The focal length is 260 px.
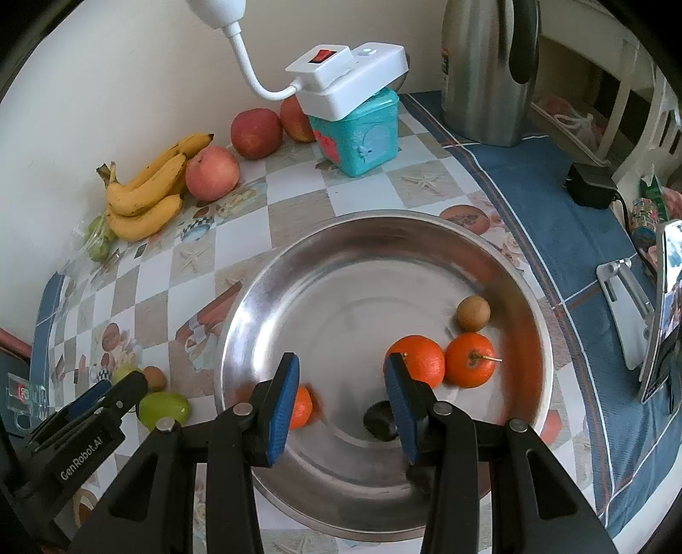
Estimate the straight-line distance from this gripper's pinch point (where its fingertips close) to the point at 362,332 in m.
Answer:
0.07

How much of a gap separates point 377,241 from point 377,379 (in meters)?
0.11

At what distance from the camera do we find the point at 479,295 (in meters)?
0.18

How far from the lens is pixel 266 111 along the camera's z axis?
0.921 ft

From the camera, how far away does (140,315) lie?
0.25m

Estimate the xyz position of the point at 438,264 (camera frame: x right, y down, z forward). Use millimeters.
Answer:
(79, -22, 196)

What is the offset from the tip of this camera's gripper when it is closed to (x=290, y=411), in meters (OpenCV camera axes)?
(-0.020, 0.009, -0.037)

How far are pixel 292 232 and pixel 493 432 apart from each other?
9.01 inches

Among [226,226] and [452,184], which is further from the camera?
[226,226]

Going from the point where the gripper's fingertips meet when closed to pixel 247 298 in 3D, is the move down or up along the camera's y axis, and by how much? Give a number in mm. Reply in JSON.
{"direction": "up", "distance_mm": 32}

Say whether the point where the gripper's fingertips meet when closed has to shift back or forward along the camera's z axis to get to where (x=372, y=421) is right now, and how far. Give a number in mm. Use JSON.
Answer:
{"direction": "forward", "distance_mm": 21}

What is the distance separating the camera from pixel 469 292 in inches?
7.21

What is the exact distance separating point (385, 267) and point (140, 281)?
30.1 centimetres

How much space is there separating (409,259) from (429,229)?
0.03m

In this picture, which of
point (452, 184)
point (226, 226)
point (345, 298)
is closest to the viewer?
point (345, 298)

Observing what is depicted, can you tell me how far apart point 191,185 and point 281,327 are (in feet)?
0.72

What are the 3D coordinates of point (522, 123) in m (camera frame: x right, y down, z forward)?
(0.243, -0.226, 0.227)

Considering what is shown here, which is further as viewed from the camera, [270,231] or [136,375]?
[270,231]

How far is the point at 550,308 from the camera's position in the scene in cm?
16.7

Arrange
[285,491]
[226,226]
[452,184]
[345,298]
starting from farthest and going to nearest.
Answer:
1. [226,226]
2. [452,184]
3. [345,298]
4. [285,491]

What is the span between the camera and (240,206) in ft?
0.91

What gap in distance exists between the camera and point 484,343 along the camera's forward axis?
0.477 feet

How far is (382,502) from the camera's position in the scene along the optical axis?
0.13m

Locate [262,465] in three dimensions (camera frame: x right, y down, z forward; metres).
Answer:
(-0.023, 0.051, 0.063)

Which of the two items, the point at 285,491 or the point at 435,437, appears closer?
the point at 435,437

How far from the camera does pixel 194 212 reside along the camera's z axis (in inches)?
11.79

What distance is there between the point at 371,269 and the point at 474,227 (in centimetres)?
10.5
